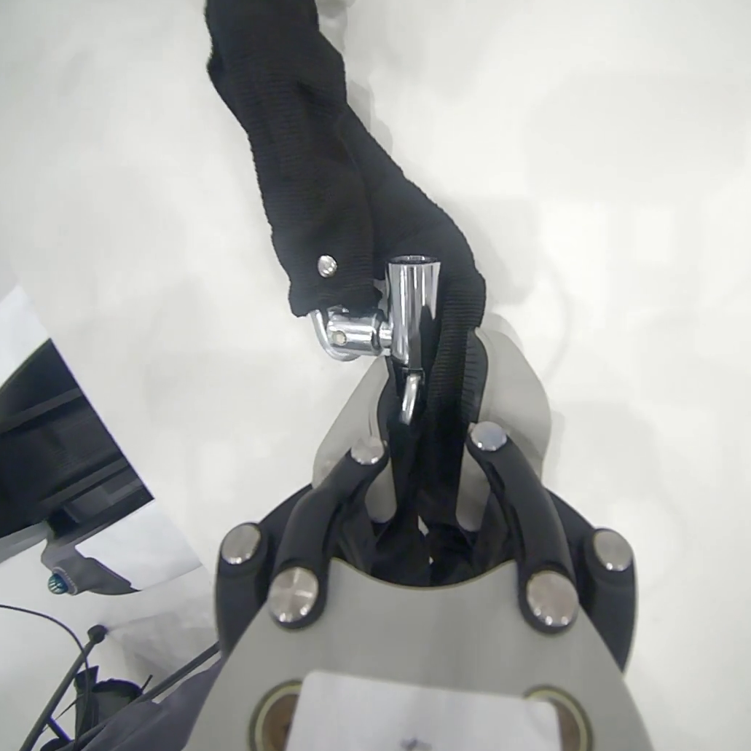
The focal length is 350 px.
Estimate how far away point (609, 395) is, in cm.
13.6
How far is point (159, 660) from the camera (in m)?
1.14
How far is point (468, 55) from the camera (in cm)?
12.2
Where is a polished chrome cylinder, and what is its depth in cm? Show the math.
Position in the image: (411, 278)
Opposite edges: (406, 368), (414, 255)
Size in pixels = sqrt((414 - 406)**2 + (368 - 255)**2) = 113 px
Actual size ~ 3.5 cm
Depth = focal length * actual size / size in pixels = 350 * 3.5 / 113 = 10.8 cm
